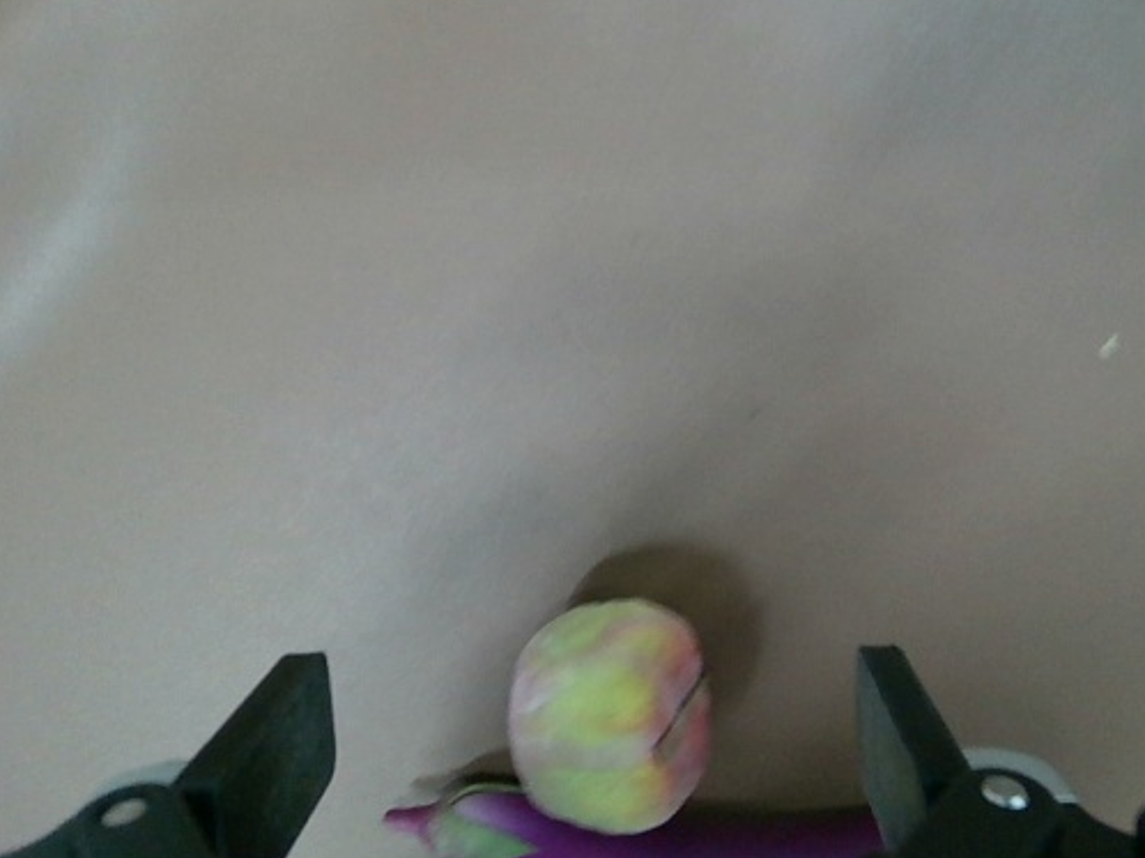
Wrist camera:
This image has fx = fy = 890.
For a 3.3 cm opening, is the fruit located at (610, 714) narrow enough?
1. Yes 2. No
2
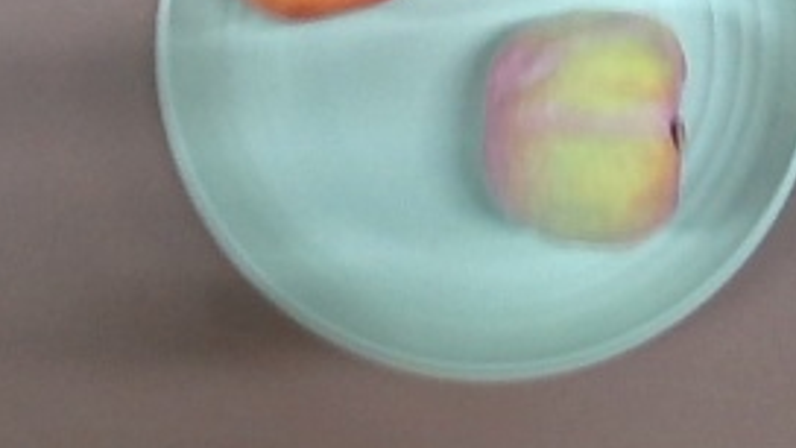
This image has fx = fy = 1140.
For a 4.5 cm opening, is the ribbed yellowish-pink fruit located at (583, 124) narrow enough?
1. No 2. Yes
1
